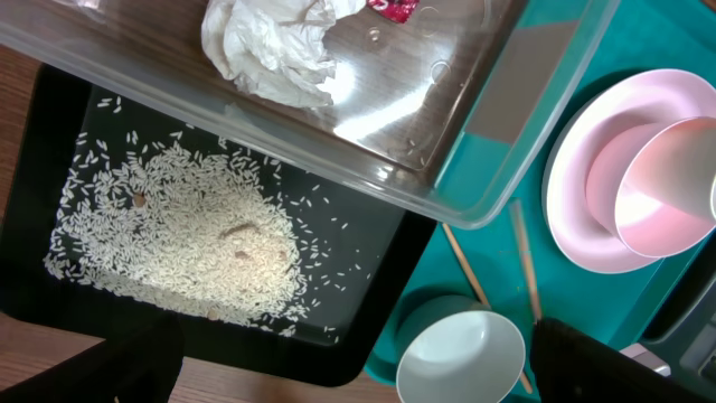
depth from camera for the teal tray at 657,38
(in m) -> 0.309 metres.
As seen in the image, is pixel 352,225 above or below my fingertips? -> Above.
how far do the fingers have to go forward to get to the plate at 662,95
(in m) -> 0.246 metres.
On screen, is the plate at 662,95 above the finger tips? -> Yes.
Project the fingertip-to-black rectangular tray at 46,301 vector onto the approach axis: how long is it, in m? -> 0.141 metres.
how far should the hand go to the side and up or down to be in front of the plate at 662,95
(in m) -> Right: 0.259 metres, up: 0.019 metres.
